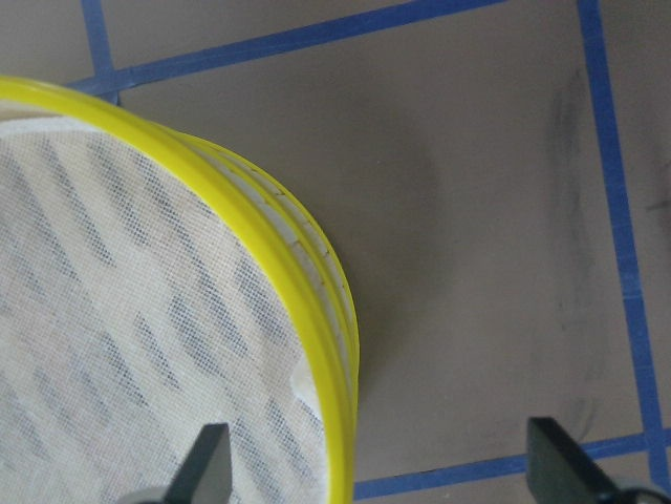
Of the two, point column 407, row 399 and point column 117, row 110, the one nearest the camera is point column 117, row 110.
Of the two, point column 204, row 77 and point column 59, row 400, the one nearest the camera is point column 59, row 400.
